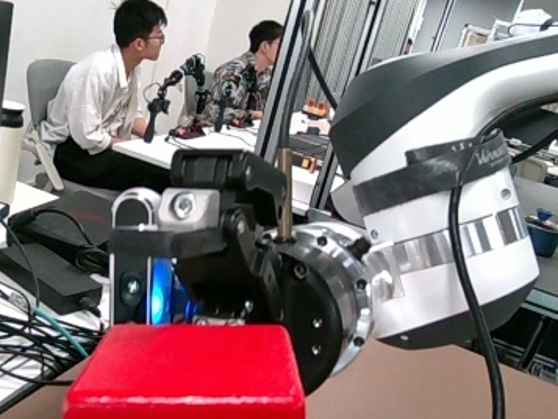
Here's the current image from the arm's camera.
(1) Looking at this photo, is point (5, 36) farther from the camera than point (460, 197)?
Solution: yes
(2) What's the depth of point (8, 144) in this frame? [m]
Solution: 1.24 metres
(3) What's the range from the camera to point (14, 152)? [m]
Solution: 1.27 metres
